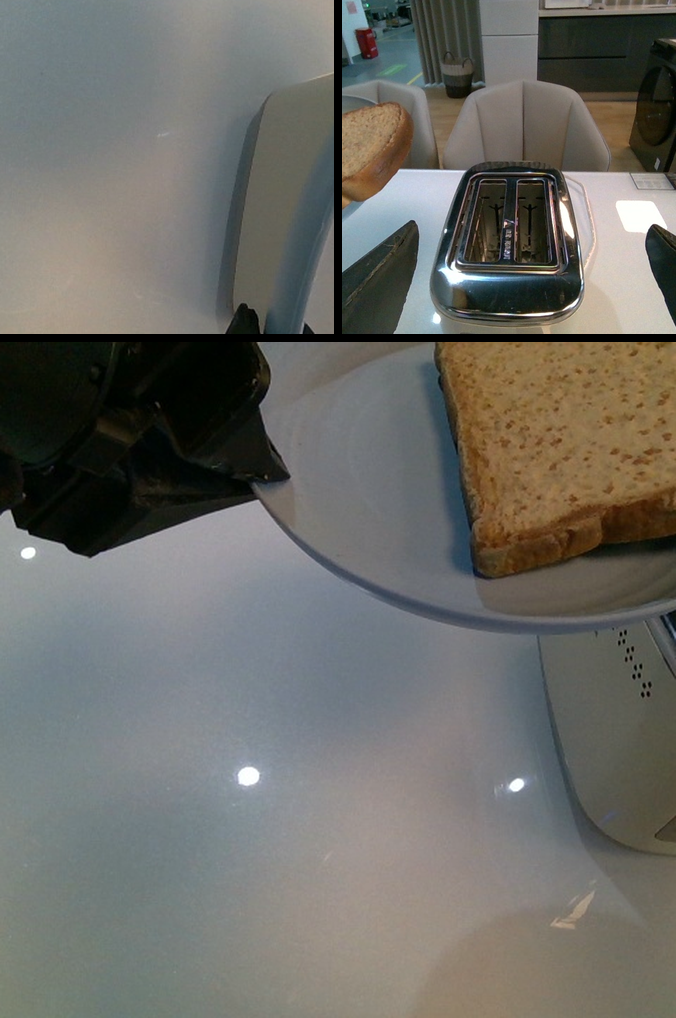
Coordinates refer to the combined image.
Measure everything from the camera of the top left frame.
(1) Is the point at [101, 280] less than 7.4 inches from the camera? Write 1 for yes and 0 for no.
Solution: 0
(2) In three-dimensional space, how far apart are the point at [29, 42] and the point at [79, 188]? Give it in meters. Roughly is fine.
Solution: It comes to 0.11 meters.
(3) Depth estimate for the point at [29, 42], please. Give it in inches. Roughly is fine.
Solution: 15 inches or so.
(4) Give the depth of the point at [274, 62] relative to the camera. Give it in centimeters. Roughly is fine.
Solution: Maybe 50 centimeters.
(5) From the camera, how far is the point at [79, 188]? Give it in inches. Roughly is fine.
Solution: 15 inches or so.
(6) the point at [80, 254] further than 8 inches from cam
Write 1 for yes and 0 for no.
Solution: 1
